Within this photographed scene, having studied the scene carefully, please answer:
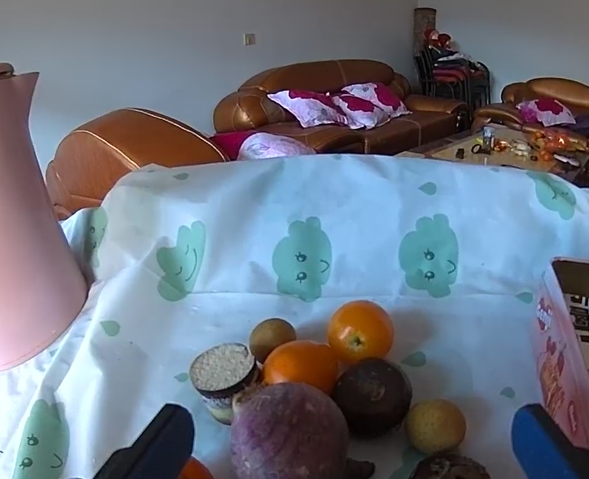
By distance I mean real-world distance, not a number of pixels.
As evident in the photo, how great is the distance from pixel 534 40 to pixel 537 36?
0.222 ft

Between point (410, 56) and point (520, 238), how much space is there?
4.49 m

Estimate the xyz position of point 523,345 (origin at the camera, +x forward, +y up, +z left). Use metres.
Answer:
(0.194, -0.061, -0.136)

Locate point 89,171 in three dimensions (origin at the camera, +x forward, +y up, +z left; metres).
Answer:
(1.233, 0.263, 0.740)

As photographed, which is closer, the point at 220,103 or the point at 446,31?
the point at 220,103

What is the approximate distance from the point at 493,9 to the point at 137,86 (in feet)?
12.15

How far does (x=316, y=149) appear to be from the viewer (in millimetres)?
1956

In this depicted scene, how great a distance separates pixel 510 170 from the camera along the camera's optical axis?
0.28 m

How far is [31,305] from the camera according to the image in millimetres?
242

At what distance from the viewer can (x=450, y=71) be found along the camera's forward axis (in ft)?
11.40

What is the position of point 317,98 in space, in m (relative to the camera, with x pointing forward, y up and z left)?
(2.403, 0.927, -0.125)

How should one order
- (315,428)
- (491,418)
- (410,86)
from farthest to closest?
(410,86) → (491,418) → (315,428)

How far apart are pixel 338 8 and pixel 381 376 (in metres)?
3.69

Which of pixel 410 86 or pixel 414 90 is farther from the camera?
pixel 414 90

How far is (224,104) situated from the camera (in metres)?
2.52

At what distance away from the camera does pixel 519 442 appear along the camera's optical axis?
0.266ft

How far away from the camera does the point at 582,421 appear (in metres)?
0.10

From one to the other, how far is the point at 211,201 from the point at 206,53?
2.51 metres

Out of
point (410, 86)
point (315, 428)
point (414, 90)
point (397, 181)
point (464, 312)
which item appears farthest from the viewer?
point (414, 90)

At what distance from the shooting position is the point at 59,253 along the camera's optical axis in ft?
0.91

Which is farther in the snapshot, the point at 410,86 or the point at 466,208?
the point at 410,86

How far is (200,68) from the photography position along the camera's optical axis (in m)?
2.40

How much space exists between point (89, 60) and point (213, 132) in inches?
41.02
